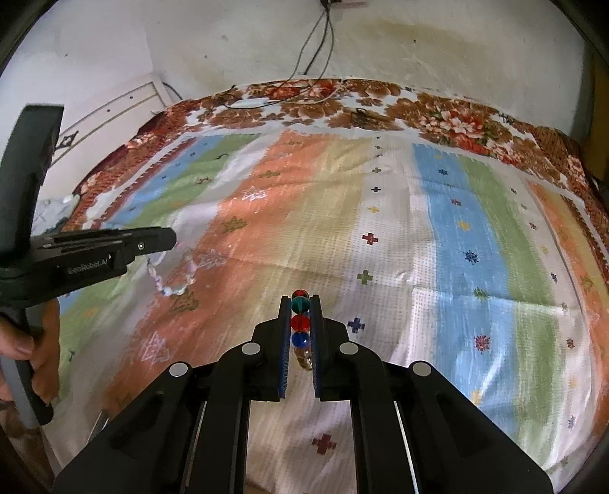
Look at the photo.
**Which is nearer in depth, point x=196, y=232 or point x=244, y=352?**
point x=244, y=352

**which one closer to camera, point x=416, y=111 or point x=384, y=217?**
point x=384, y=217

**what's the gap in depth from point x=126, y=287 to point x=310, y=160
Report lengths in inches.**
6.8

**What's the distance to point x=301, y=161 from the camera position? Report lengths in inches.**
16.9

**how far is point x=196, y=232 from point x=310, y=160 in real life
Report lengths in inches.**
9.8

